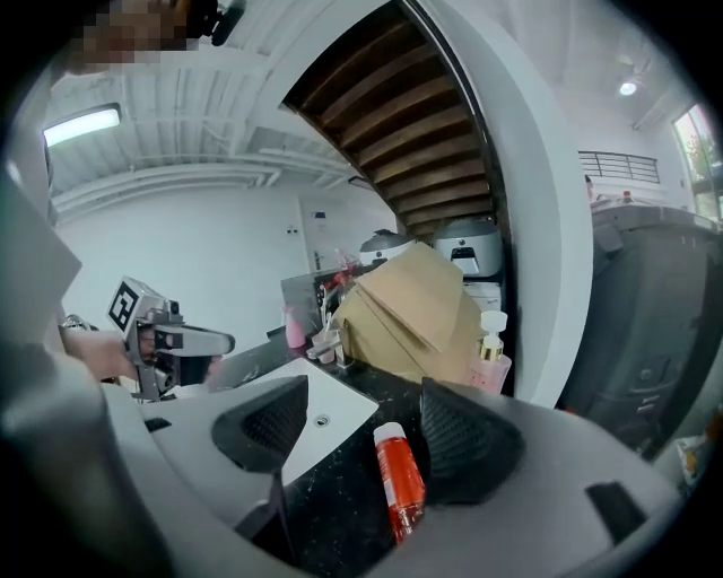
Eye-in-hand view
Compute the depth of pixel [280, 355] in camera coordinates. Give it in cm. Relative to the camera, pixel [280, 355] sits at a depth of 69 cm.
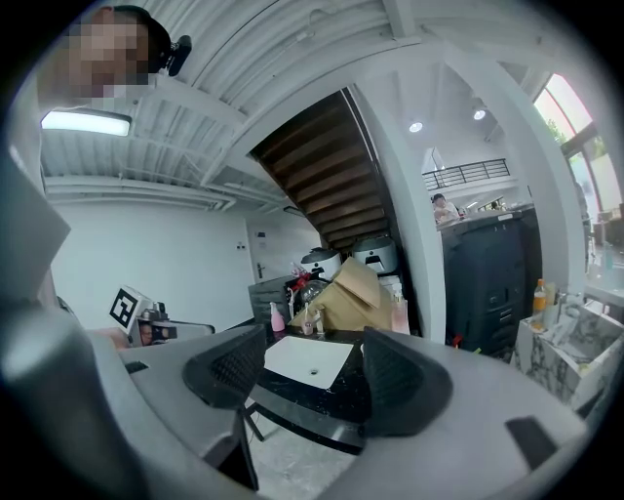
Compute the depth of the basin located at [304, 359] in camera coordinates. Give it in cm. Relative to the camera, the basin located at [304, 359] sits at a depth of 59 cm.
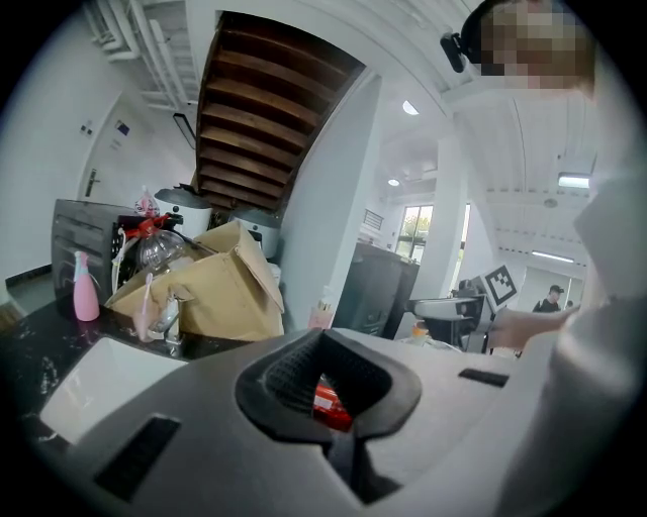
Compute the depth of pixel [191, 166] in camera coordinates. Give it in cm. Relative to the camera, pixel [191, 166] sits at a depth of 213 cm.
